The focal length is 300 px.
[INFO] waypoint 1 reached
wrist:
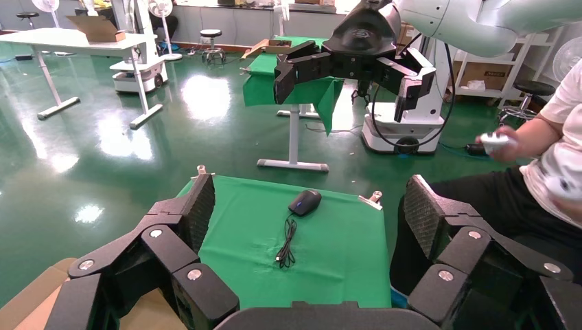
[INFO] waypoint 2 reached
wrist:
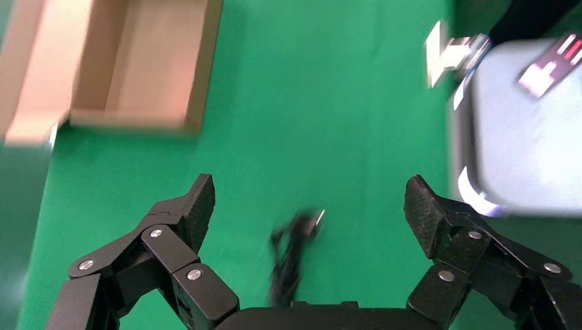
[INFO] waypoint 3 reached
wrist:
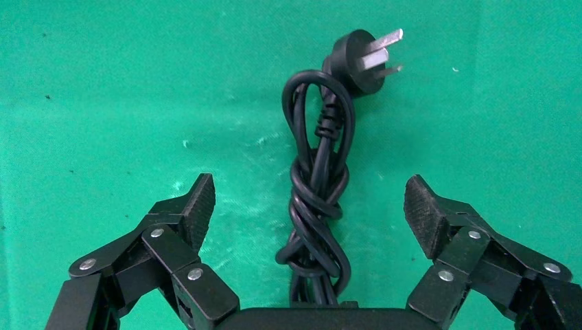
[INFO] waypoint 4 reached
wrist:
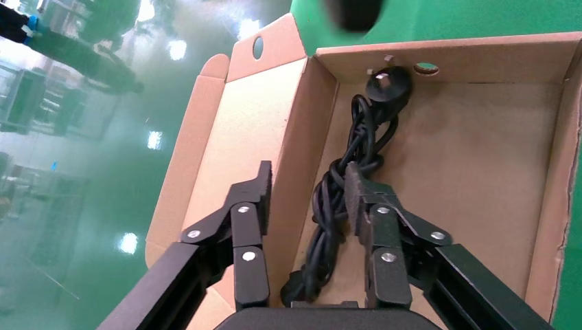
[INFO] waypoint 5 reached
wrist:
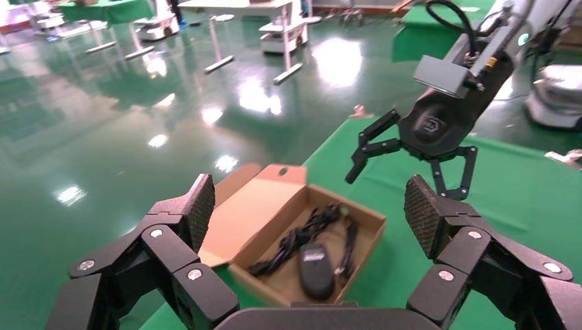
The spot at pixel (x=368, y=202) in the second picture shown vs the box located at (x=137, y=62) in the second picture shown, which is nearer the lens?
The spot at pixel (x=368, y=202) in the second picture shown sits closer.

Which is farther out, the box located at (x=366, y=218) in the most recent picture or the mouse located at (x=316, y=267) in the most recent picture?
The box is further.

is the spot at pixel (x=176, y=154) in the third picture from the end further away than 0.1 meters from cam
yes

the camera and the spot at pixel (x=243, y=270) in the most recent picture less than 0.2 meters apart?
no

